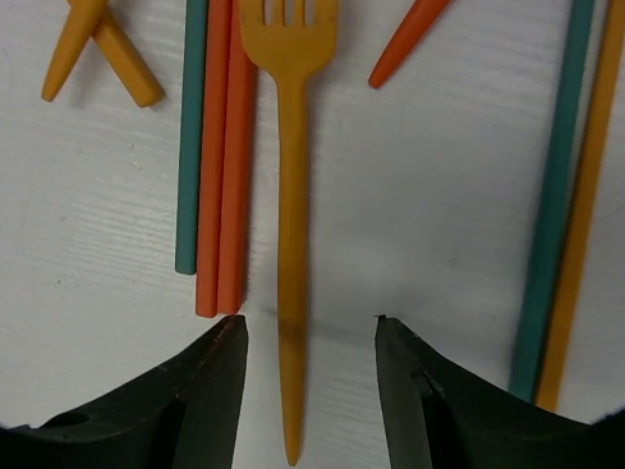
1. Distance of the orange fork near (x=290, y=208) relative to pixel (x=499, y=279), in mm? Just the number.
62
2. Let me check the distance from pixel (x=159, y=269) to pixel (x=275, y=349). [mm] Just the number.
45
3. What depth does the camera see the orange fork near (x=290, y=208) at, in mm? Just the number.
140
